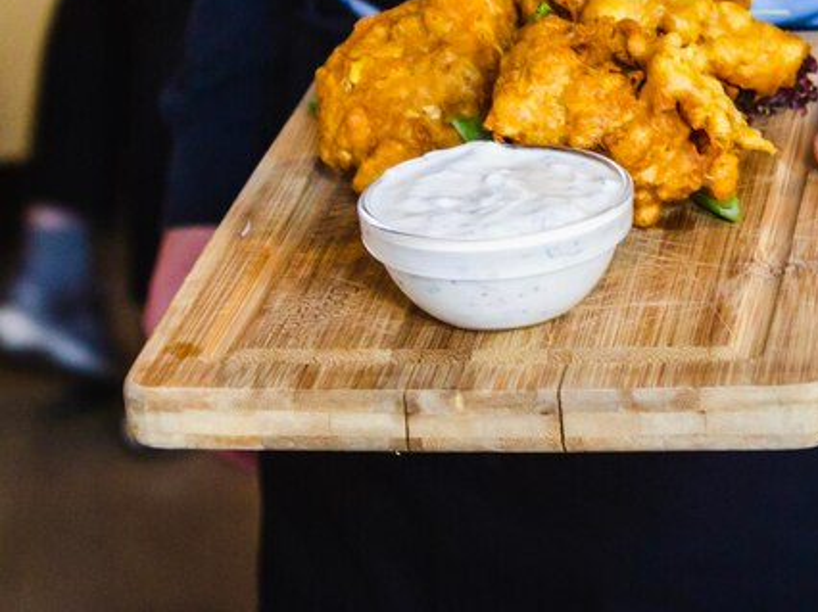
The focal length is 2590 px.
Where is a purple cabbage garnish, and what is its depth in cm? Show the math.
Position in the image: (784, 94)
Endpoints: (744, 112), (817, 71)
Size in pixels = sqrt((817 - 744)^2 + (112 - 71)^2) = 84 px
Actual size: about 3.1 cm
Distance = focal length * actual size / size in pixels = 2590 * 3.1 / 84 = 95.6 cm
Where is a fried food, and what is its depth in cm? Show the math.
Position in the image: (575, 45)
Endpoints: (317, 87), (797, 37)
Size in pixels = sqrt((797 - 317)^2 + (87 - 37)^2) = 483 px
Actual size: about 17.0 cm
Distance = focal length * actual size / size in pixels = 2590 * 17.0 / 483 = 91.2 cm
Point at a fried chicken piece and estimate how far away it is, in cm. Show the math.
Position in the image: (596, 108)
Endpoints: (513, 47), (701, 185)
Size in pixels = sqrt((701 - 513)^2 + (185 - 47)^2) = 233 px
Actual size: about 8.0 cm
Distance = focal length * actual size / size in pixels = 2590 * 8.0 / 233 = 88.9 cm
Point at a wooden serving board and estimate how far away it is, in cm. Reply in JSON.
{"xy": [546, 382], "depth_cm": 80.1}
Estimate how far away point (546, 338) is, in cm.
82.7
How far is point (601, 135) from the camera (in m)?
0.885
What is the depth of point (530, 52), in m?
0.886
